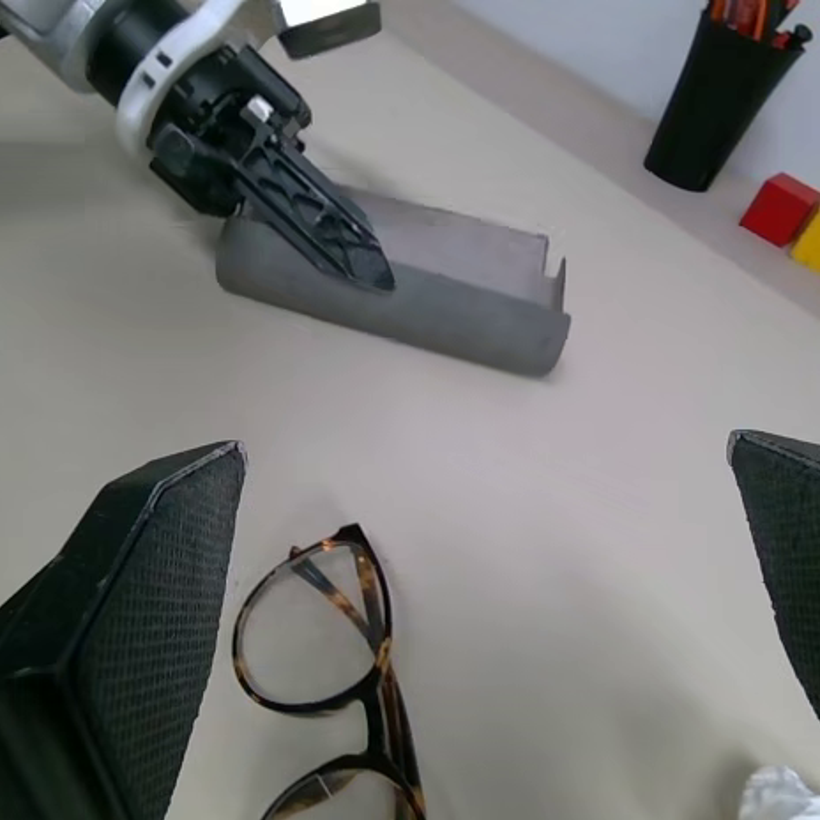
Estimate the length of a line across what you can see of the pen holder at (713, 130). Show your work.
True span ≈ 12.2 cm
Opposite edges: (690, 189), (750, 40)
Apparent span = √((750 − 690)² + (189 − 40)²) = 161 px
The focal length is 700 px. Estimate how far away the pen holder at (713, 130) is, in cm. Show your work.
Depth = focal length × true span ÷ apparent span = 700 × 12.2 ÷ 161 = 53.0 cm
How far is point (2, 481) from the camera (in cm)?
22.7
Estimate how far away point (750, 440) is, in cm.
9.9
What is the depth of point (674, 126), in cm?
54.0
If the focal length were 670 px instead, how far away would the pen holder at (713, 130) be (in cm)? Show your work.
Depth = focal length × true span ÷ apparent span = 670 × 12.2 ÷ 161 = 50.8 cm
